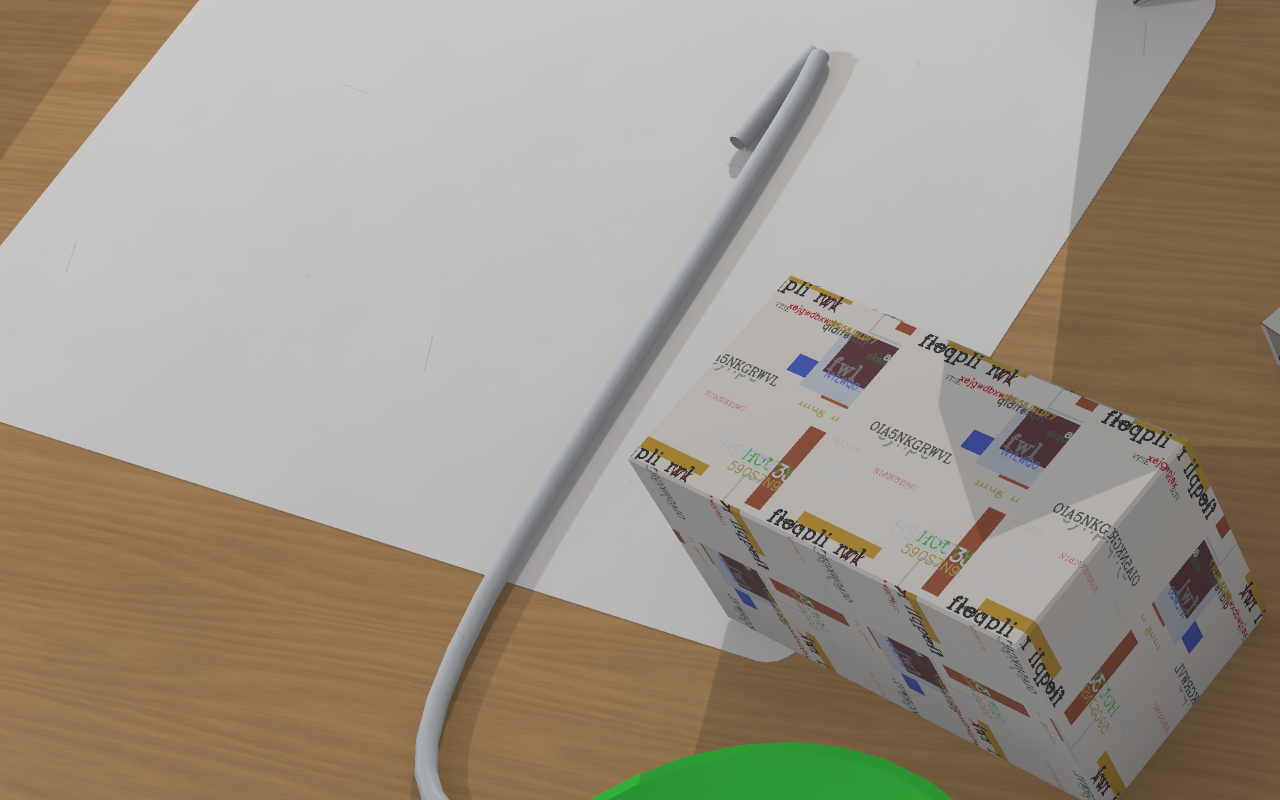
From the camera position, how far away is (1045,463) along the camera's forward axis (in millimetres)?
827

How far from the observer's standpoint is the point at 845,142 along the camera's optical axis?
103.1cm

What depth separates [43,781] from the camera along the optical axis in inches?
39.14

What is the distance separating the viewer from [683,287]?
3.323 ft

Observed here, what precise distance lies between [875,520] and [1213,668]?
0.298 ft

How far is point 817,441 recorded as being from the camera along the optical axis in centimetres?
86.1

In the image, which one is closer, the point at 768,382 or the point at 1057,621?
the point at 1057,621

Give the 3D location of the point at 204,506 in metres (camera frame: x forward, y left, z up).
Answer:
(1.042, 0.128, -0.031)

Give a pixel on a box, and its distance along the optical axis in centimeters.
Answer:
(955, 535), 82.4 centimeters

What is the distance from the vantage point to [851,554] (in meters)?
0.83

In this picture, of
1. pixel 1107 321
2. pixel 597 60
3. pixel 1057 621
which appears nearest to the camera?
pixel 1057 621

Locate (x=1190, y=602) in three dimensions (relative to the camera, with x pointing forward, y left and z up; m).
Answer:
(0.836, -0.130, -0.048)

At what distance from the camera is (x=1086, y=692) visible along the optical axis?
819mm

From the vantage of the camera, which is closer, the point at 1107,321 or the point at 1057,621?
the point at 1057,621

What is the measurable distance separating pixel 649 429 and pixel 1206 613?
7.89 inches

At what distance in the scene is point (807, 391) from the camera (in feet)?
2.87

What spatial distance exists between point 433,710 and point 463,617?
3.1cm

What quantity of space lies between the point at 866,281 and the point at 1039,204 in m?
0.05
